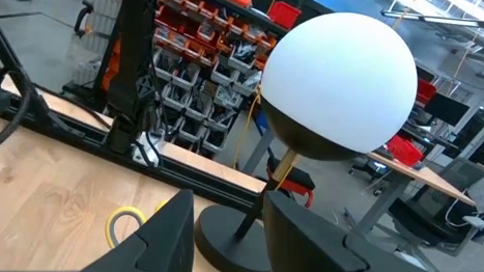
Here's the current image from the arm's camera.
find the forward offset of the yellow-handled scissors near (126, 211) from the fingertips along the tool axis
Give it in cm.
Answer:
36.5 cm.
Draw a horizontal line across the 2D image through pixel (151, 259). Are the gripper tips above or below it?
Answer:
In the 2D image, the gripper tips are above pixel (151, 259).
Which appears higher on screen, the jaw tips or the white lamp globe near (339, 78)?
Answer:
The white lamp globe near (339, 78) is higher in the shot.
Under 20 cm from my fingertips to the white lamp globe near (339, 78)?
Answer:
nope
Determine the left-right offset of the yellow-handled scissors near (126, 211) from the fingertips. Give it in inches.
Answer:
Approximately 4.7 in to the left.
